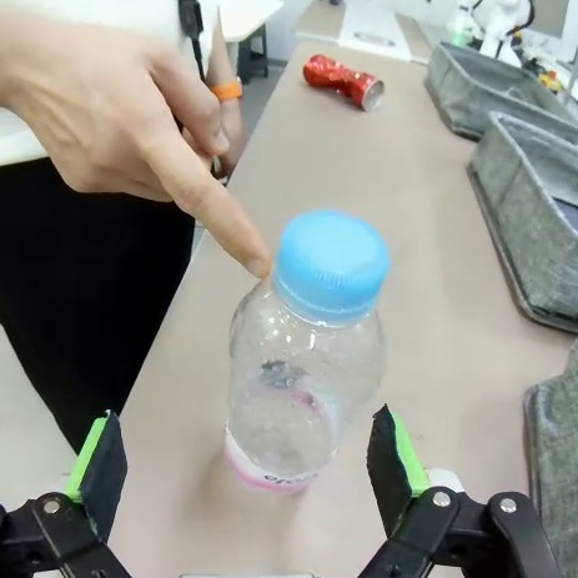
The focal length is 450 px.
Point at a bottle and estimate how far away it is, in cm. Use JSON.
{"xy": [307, 362], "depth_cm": 13.7}
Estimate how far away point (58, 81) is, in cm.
19.2
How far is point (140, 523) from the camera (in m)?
0.220
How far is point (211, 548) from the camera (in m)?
0.214
